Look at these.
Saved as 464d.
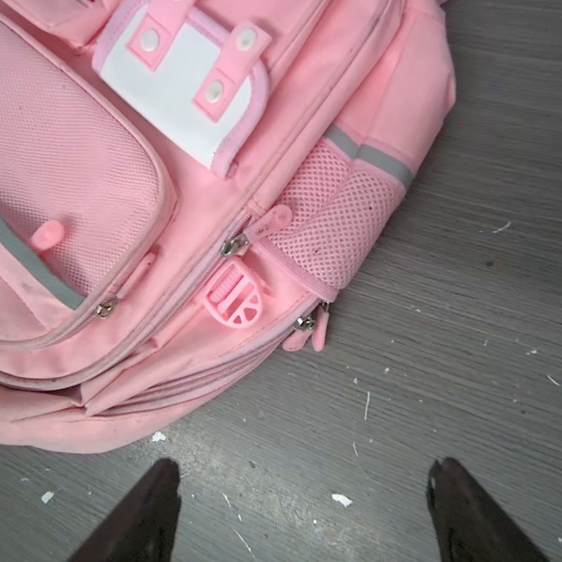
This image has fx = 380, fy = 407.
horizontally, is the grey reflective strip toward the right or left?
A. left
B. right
A
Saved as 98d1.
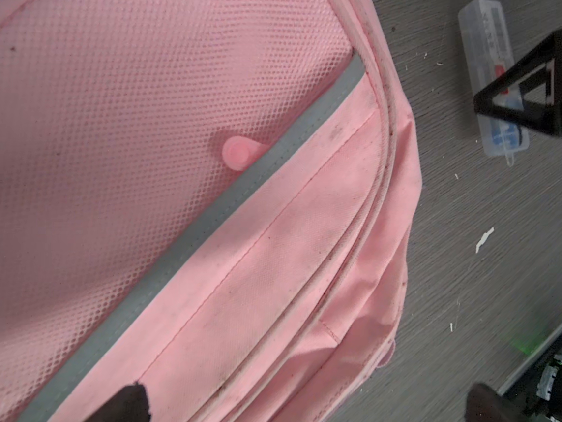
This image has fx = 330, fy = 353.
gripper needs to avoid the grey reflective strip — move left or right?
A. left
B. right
B
